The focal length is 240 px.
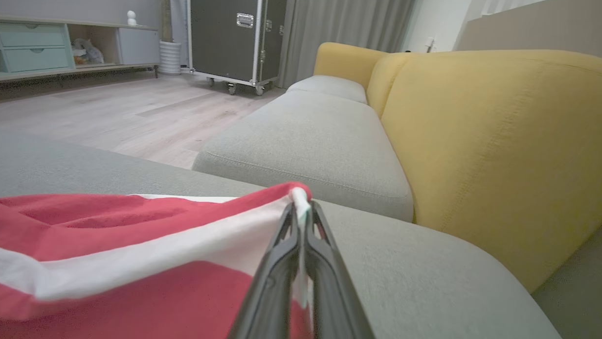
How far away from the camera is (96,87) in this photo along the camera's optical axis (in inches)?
82.95

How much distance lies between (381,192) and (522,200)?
259 mm

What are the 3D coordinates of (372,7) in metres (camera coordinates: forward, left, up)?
(3.090, -0.882, 1.989)

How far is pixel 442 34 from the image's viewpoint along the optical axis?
1.736m

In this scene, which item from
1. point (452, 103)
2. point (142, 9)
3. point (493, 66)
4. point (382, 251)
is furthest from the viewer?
point (142, 9)

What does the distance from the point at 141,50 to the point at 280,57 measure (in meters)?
1.605

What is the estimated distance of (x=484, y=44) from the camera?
1164mm

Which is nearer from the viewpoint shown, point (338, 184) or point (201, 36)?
point (338, 184)

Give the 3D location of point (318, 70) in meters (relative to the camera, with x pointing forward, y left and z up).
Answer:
(2.686, -0.183, 1.061)

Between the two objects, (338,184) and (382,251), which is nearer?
(382,251)

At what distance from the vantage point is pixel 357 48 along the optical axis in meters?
2.577

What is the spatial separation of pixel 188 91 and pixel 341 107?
1.903 meters

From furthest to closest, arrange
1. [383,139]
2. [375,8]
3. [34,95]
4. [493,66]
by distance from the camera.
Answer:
[375,8], [34,95], [383,139], [493,66]

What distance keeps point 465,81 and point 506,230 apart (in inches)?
13.74

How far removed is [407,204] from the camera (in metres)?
0.572

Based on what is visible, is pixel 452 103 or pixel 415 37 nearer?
pixel 452 103

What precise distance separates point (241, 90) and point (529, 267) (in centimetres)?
290.1

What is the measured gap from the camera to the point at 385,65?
1813mm

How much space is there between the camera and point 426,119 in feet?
2.369

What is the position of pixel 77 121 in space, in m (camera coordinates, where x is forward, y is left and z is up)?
(1.438, 1.358, 0.295)

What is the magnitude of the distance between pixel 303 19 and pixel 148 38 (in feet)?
6.103

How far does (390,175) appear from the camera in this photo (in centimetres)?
62.2

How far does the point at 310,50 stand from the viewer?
3.388 metres
